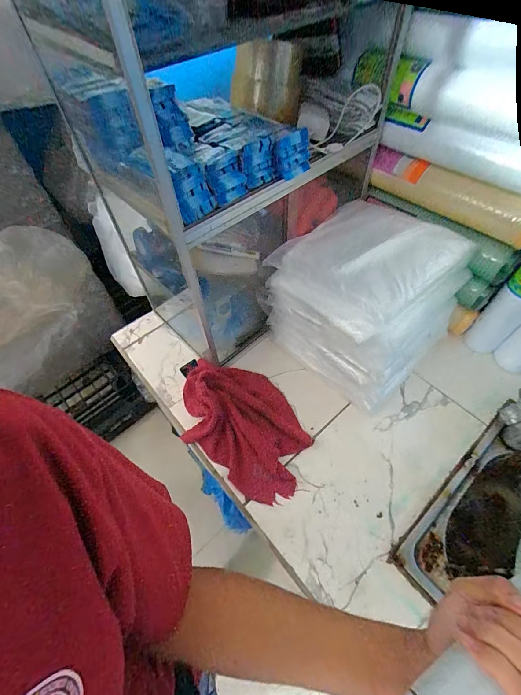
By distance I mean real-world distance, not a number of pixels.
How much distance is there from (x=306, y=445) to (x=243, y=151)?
436 millimetres

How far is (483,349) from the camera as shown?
61.3 centimetres

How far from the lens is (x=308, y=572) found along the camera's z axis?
433 millimetres

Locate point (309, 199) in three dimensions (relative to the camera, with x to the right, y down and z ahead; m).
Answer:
(0.080, -0.241, 0.510)

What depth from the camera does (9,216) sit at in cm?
111.8

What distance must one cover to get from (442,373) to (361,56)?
54.1cm

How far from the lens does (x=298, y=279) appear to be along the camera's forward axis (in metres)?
0.51

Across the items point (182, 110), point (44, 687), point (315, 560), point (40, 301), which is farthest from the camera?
point (40, 301)

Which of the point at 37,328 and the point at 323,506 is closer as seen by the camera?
the point at 323,506

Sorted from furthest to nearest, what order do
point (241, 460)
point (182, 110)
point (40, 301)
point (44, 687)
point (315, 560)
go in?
point (40, 301) → point (241, 460) → point (315, 560) → point (182, 110) → point (44, 687)

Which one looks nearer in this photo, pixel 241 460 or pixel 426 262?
pixel 426 262

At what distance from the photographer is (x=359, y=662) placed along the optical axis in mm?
264

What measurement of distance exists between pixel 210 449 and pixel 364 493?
0.26 m

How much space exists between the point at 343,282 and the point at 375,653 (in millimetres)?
412

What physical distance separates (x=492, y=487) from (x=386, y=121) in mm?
678

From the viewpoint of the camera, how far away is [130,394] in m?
1.34

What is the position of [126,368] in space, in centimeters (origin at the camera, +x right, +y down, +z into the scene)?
(-58.4, 9.3, 136.0)

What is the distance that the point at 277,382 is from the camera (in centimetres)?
60.6

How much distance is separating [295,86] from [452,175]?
28.1cm

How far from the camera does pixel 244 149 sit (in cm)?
36.8

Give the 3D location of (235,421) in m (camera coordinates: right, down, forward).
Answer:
(-0.043, 0.127, 0.539)

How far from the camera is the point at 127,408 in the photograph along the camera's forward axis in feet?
4.40

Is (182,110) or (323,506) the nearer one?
(182,110)
